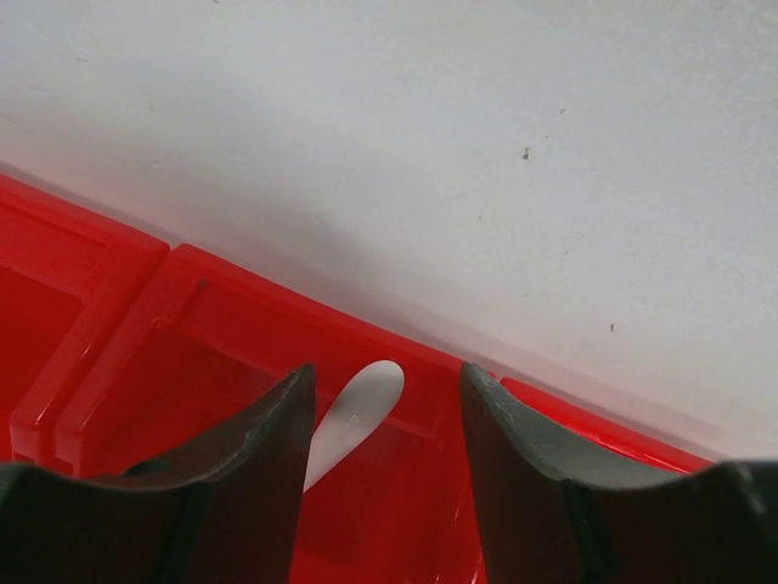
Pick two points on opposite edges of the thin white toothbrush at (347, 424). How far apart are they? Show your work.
True size: about 1.3 cm
Edge pixels: (331, 408), (363, 440)
Size in the image = sqrt((363 - 331)^2 + (440 - 408)^2) = 45 px
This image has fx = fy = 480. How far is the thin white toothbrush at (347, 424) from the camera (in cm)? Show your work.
Depth = focal length * true size / size in the image = 480 * 1.3 / 45 = 13.9 cm
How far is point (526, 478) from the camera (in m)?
0.073
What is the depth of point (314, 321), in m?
0.152
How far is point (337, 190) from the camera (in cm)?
16.1
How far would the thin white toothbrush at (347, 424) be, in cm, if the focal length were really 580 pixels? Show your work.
Depth = focal length * true size / size in the image = 580 * 1.3 / 45 = 16.8 cm
